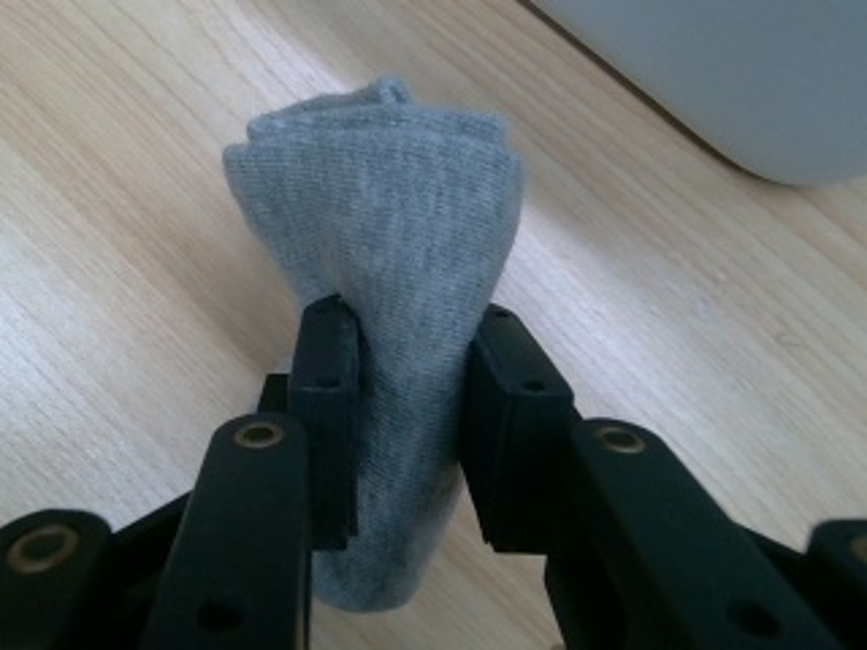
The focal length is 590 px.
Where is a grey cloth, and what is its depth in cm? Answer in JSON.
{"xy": [375, 180], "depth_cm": 8.3}
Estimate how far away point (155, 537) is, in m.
0.068
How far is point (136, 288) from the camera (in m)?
0.133
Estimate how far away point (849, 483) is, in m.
0.146
